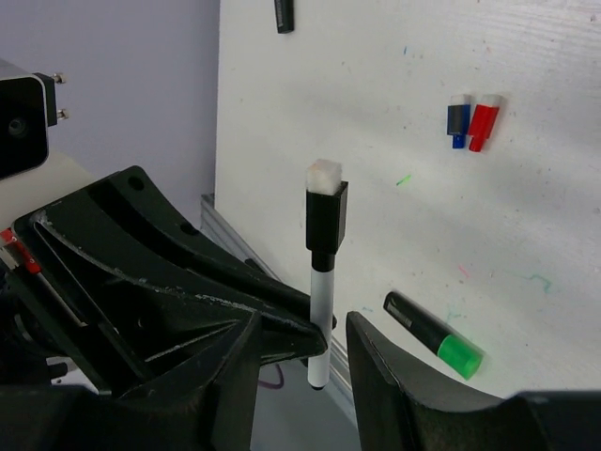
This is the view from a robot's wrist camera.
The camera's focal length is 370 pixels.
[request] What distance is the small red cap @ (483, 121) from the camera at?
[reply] ~10.3 in
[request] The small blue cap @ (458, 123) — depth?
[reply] ~10.9 in
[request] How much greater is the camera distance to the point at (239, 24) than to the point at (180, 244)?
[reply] ~13.5 in
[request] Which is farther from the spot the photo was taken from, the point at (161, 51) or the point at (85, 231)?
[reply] the point at (161, 51)
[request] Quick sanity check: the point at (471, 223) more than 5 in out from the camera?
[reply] yes
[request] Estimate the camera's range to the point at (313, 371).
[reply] ~6.4 in
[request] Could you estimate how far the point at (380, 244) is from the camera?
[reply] ~15.2 in
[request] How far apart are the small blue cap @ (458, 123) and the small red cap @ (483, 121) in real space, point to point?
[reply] ~0.7 in
